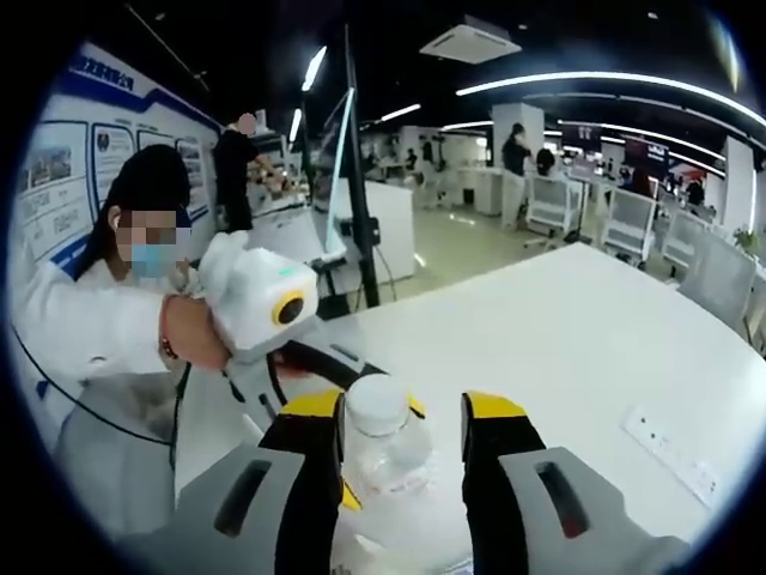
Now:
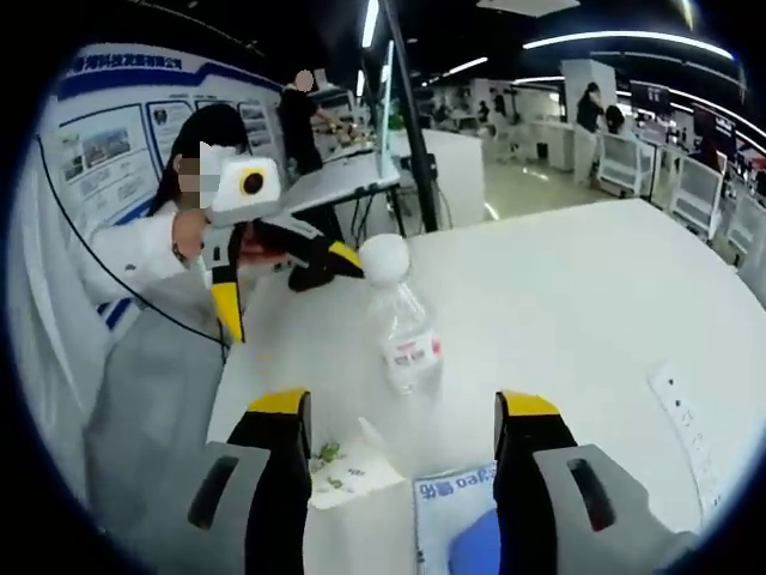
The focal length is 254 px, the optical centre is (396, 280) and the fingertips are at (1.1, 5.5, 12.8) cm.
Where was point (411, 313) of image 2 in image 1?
[407, 457]
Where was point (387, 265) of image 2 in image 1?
[382, 421]
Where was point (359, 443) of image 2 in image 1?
[362, 561]
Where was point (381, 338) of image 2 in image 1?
[373, 477]
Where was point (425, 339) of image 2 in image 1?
[421, 470]
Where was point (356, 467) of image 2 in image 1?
out of view
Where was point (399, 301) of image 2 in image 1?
[393, 447]
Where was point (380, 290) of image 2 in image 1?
[375, 440]
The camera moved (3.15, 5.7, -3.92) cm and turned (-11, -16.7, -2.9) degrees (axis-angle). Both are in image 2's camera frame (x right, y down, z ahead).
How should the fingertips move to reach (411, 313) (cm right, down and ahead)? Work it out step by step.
Same point in image 1: (407, 457)
Lens distortion: too large to triangulate
Depth ≈ 17.7 cm
Right of the camera = (x - centre x) * depth / focal length = (411 - 396) * 17.7 / 254 = 1.0 cm
Down from the camera = (y - centre y) * depth / focal length = (313 - 280) * 17.7 / 254 = 2.3 cm
From the fingertips = (right, down, depth) - fingertips = (1.0, 2.3, 17.7) - (1.1, 5.5, 12.8) = (-0.1, -3.2, 4.9) cm
Would the fingertips close on that exact spot? no
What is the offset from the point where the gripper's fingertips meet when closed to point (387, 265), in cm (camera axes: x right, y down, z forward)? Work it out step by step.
Same point in image 1: (382, 421)
Lens distortion: too large to triangulate
Depth ≈ 15.7 cm
Right of the camera = (x - centre x) * depth / focal length = (387 - 396) * 15.7 / 254 = -0.6 cm
Down from the camera = (y - centre y) * depth / focal length = (265 - 280) * 15.7 / 254 = -0.9 cm
From the fingertips = (right, down, depth) - fingertips = (-0.6, -0.9, 15.7) - (1.1, 5.5, 12.8) = (-1.7, -6.4, 2.9) cm
Would the fingertips close on that exact spot? no
